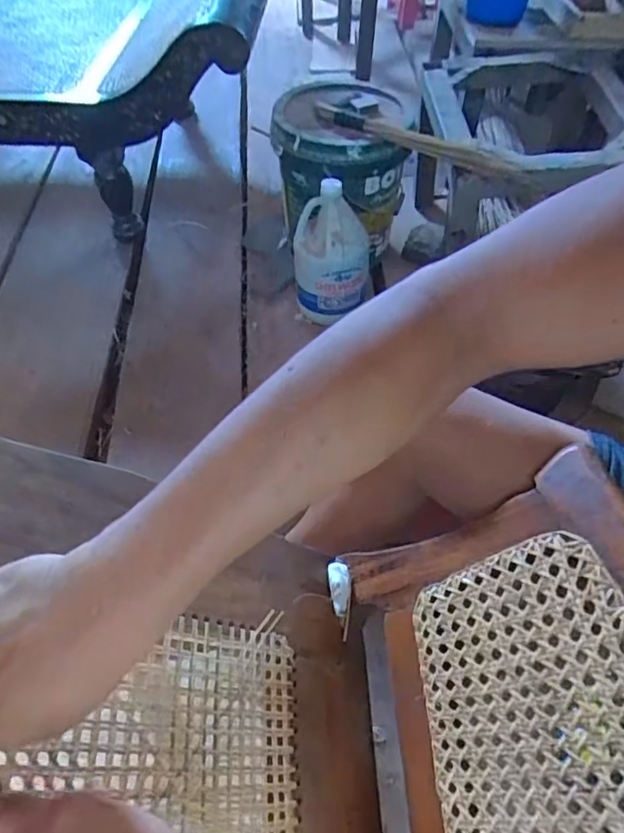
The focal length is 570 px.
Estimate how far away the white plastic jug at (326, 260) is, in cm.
122.0
